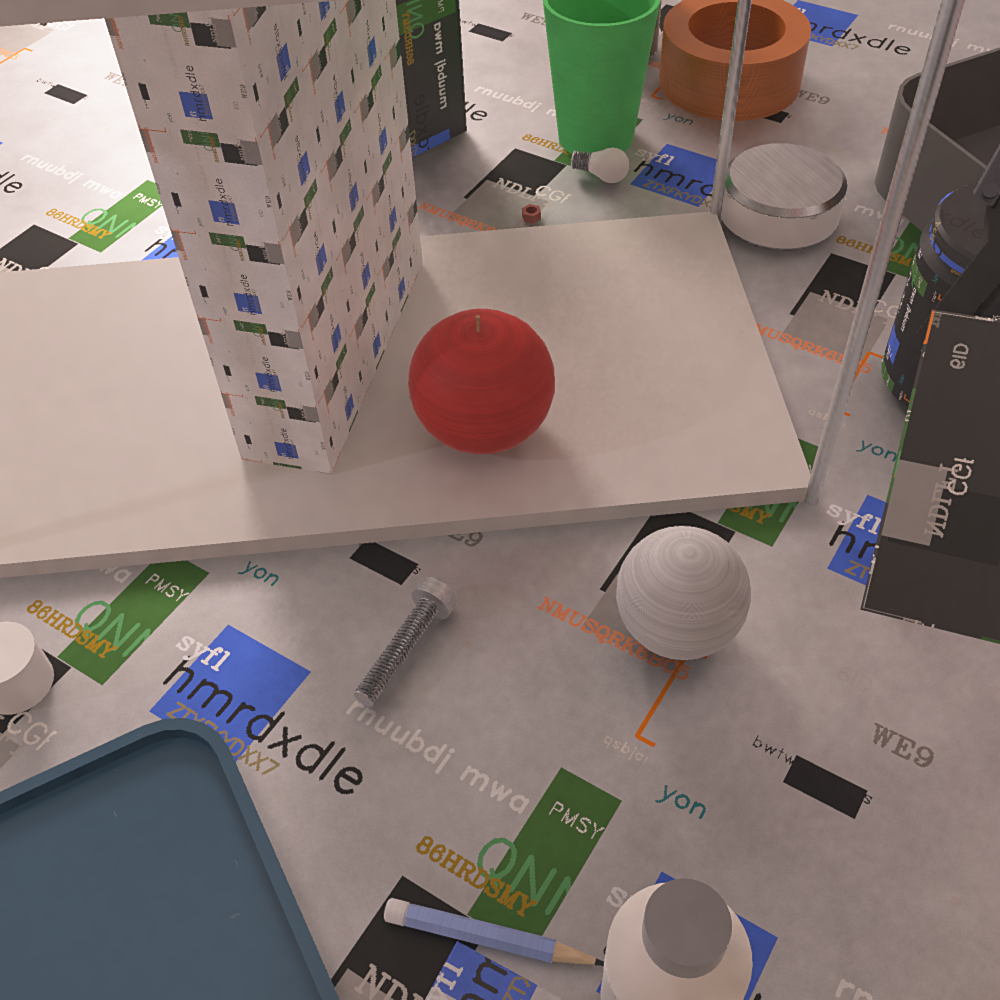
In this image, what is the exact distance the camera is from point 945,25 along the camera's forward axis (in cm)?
42.5

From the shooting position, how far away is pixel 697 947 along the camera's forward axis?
1.260 ft

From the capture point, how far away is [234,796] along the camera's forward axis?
0.538m

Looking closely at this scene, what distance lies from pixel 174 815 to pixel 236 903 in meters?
0.055

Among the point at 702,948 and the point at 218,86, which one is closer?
the point at 702,948

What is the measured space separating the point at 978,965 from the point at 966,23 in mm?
809

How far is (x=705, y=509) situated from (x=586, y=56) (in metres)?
0.354

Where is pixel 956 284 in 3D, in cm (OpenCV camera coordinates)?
(13.8, -6.5, 34.3)

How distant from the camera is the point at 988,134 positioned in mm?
865

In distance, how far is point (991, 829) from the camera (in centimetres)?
52.0

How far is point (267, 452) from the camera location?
65.1cm

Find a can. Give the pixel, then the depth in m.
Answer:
(783,196), 0.771 m

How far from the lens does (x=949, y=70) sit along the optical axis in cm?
80.5

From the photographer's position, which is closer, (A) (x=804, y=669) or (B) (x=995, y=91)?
(A) (x=804, y=669)

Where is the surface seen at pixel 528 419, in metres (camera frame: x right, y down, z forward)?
(0.016, -0.044, 0.621)

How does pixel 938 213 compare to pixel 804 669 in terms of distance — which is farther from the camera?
pixel 938 213

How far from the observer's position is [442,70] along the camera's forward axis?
2.760ft

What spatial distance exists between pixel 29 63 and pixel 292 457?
0.565 metres
